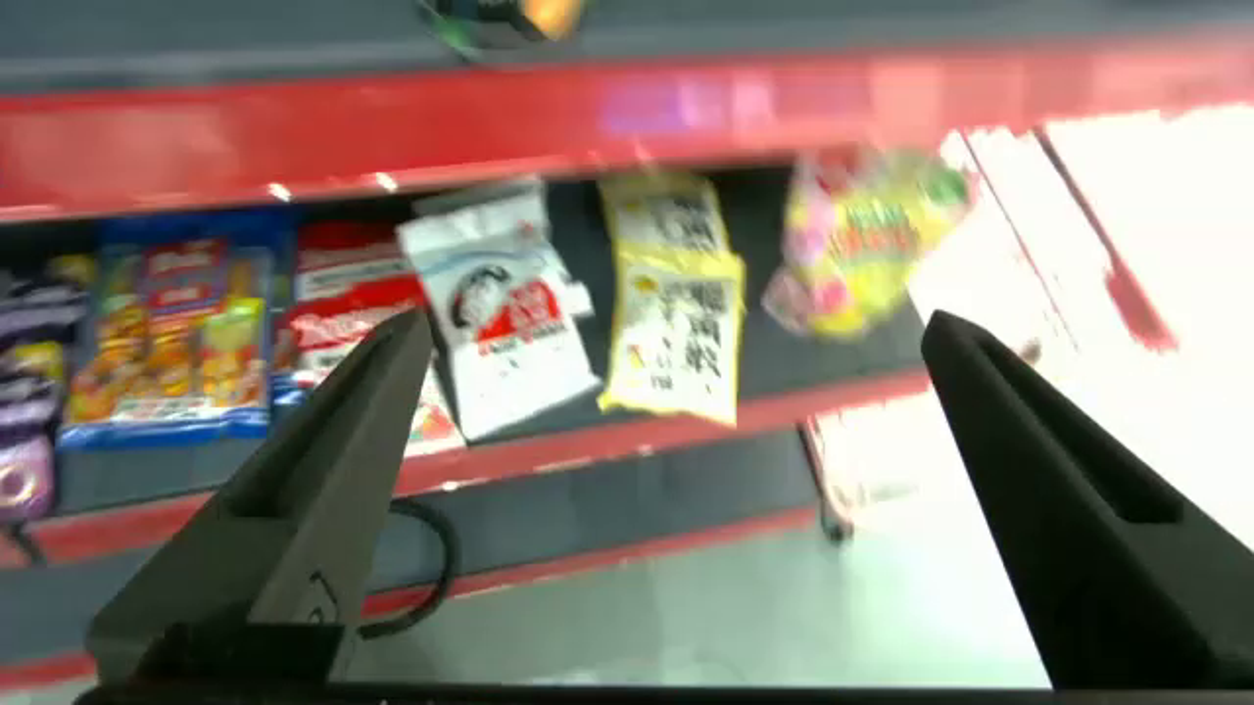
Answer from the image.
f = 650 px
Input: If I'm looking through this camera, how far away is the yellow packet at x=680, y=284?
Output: 679 mm.
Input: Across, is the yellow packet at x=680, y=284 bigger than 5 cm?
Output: Yes.
